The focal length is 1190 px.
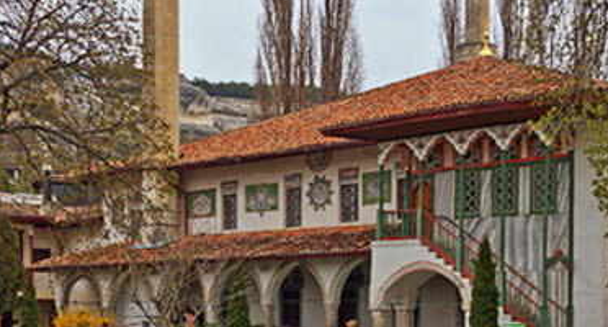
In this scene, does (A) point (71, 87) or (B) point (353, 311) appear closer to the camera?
(A) point (71, 87)

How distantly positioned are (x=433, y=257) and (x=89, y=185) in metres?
7.05

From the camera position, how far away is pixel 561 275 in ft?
69.2

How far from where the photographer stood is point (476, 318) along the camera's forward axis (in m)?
20.7

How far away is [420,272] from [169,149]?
22.0ft

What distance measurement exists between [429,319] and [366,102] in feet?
16.2

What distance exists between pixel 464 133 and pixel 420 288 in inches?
154

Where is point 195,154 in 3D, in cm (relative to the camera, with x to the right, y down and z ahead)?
(-268, -22, 2971)

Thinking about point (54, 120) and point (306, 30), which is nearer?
point (54, 120)

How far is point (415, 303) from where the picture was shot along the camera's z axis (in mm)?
24247

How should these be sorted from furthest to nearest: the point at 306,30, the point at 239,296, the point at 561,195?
1. the point at 306,30
2. the point at 239,296
3. the point at 561,195

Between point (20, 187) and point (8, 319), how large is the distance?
16.8m

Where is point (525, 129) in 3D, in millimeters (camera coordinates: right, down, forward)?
(3980, -601, 21303)

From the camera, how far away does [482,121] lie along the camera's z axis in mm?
21898

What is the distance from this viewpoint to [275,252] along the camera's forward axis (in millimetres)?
25755

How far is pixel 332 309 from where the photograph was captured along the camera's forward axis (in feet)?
84.1

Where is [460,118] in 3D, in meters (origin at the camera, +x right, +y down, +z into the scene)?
(2.88, -0.83, 21.93)

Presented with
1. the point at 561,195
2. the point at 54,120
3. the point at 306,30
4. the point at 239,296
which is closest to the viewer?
the point at 54,120

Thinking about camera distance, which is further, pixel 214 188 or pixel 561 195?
pixel 214 188

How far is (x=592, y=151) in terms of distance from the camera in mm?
14766

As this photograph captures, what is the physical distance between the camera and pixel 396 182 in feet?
81.1

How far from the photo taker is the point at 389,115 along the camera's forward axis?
2251 cm

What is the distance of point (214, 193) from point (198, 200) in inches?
28.1
